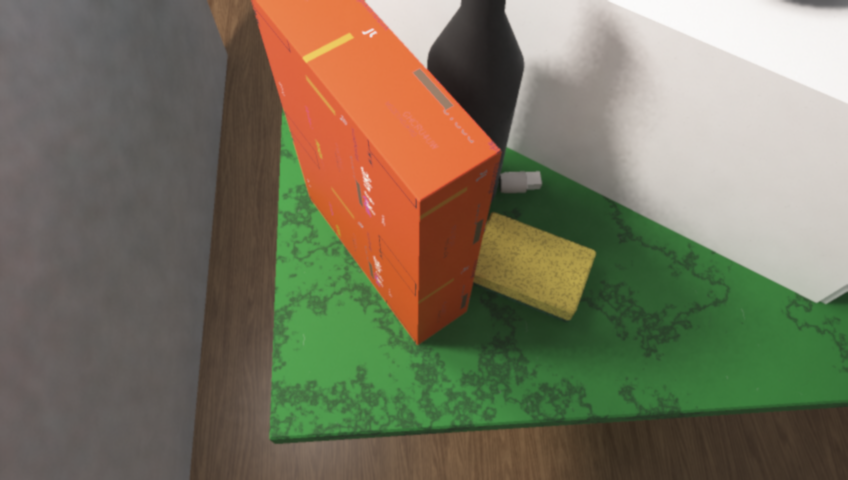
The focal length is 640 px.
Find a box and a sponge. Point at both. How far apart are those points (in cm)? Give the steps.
Box: at (383, 154), depth ~ 35.7 cm
Sponge: at (532, 267), depth ~ 59.3 cm
Gap in the image plane ~ 14.4 cm
Depth gap = 59.3 - 35.7 = 23.6 cm
Distance = sqrt(gap in the image plane**2 + depth gap**2) = sqrt(14.4**2 + 23.6**2) = 27.6 cm
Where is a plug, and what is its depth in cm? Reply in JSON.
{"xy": [519, 181], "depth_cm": 64.4}
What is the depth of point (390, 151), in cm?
35.8
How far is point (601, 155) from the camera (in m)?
0.611
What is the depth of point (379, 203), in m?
0.420
